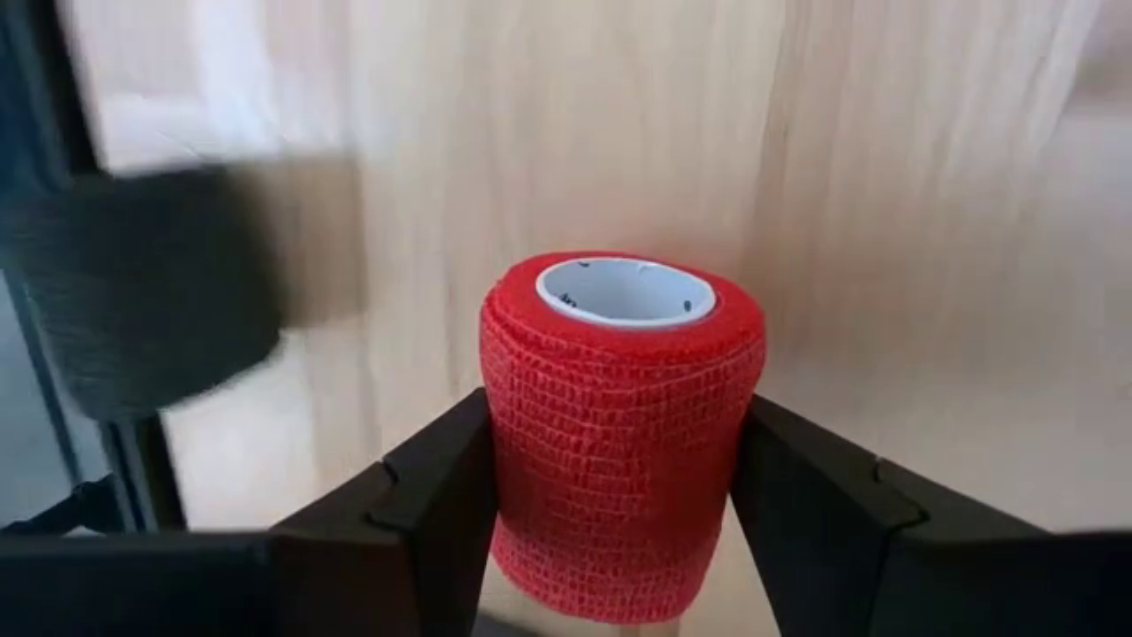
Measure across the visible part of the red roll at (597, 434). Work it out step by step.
True span: about 4.0 cm
Opposite edges: (491, 410), (734, 465)
Span in the image = sqrt((734 - 491)^2 + (465 - 410)^2) = 249 px
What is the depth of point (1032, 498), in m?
0.113
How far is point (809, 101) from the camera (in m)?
0.103
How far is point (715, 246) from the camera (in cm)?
11.7
